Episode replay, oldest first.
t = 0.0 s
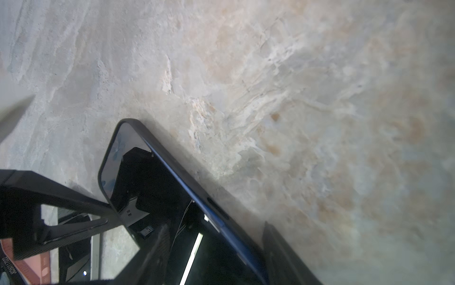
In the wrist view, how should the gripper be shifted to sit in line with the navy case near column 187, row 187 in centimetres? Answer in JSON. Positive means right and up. {"right_cm": -1.8, "up_cm": 1.3}
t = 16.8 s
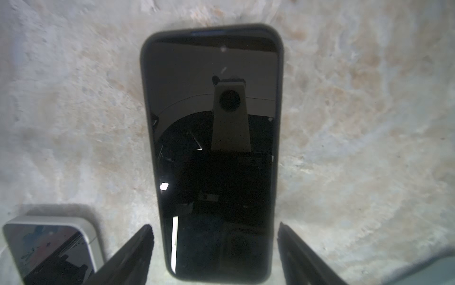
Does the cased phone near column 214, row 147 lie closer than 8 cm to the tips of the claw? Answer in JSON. {"answer": true}
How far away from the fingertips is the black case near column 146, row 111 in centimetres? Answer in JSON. {"answer_cm": 8.0}
